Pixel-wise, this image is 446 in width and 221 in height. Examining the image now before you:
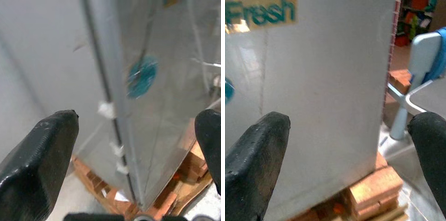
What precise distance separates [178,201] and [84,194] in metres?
0.437

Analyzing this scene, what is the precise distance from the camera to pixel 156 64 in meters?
0.312

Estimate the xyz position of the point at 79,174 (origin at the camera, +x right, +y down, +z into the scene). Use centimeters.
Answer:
(-14.9, 31.1, 91.3)

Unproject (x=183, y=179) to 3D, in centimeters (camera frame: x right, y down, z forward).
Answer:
(33.9, 32.4, 84.2)

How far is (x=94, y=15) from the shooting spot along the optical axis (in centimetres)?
23.0

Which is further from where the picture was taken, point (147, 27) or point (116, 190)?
point (116, 190)

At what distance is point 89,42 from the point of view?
0.264m

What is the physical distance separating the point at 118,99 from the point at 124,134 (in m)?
0.087

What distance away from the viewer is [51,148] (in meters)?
0.066

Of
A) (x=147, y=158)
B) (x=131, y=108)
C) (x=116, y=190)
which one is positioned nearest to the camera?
(x=131, y=108)

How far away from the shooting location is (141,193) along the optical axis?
0.521 meters

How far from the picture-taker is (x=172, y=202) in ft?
2.440

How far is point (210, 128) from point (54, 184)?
0.070 meters

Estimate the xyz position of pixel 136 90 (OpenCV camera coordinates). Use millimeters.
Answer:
(43, -32, 302)

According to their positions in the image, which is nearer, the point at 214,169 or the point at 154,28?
the point at 214,169

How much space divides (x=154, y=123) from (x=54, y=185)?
0.345m

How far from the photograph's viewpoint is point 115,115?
33.3 centimetres

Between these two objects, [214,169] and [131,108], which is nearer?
[214,169]

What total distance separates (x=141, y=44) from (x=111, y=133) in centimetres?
19.3

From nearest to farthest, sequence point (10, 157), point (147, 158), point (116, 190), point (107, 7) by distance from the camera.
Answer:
point (10, 157) → point (107, 7) → point (147, 158) → point (116, 190)

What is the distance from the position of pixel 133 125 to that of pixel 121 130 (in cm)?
2.9

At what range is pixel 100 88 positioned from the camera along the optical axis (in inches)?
12.41

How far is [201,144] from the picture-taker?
0.092 m
